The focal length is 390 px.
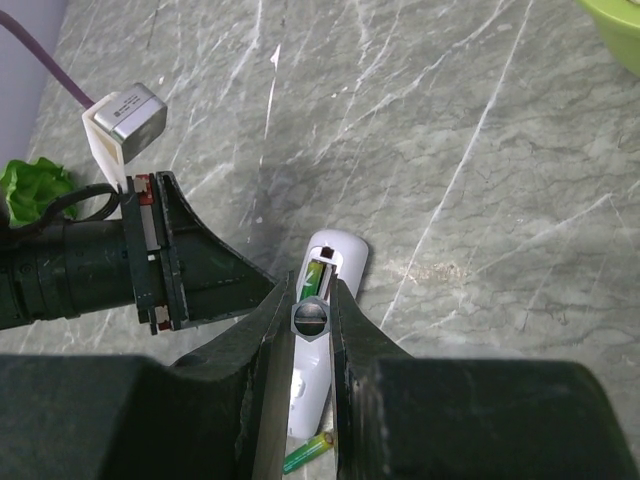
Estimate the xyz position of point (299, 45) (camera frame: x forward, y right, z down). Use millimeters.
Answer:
(360, -26, -177)

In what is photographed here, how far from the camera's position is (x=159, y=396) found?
3.7 centimetres

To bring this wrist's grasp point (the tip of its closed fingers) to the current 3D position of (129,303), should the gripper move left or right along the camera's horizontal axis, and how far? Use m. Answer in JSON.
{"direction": "left", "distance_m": 0.118}

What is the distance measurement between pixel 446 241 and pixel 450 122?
0.08 meters

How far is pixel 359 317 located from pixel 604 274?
172 millimetres

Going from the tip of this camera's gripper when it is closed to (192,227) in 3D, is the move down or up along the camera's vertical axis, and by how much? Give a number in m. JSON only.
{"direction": "up", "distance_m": 0.025}

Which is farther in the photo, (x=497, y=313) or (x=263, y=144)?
(x=263, y=144)

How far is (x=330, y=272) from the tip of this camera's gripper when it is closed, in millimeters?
132

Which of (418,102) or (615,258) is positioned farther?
(418,102)

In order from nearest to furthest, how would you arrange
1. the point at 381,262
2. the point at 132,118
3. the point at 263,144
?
the point at 132,118, the point at 381,262, the point at 263,144

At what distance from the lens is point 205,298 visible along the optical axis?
0.830 feet

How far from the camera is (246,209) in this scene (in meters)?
0.35

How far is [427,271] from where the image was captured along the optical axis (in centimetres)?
25.4

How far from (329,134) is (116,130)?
156 millimetres

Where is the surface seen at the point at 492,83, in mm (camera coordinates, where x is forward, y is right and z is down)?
(259, 110, -102)

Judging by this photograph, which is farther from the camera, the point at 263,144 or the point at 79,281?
the point at 263,144

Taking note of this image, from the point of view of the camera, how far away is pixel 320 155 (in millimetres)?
319

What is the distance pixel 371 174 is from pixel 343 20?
0.496 ft

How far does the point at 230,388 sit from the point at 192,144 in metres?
0.40

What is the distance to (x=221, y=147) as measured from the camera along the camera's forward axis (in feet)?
1.26

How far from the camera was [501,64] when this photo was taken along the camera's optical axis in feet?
0.85

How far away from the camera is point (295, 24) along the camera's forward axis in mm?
369

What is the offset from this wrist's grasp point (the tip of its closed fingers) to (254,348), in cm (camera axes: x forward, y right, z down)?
(-6.8, -1.0, 0.4)

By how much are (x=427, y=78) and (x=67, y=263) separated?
26.4 centimetres

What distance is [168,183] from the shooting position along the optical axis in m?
0.25

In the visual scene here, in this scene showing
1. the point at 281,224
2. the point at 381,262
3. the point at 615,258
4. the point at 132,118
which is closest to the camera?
the point at 615,258

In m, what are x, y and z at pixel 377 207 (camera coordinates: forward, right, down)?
(0.282, 0.036, -0.022)
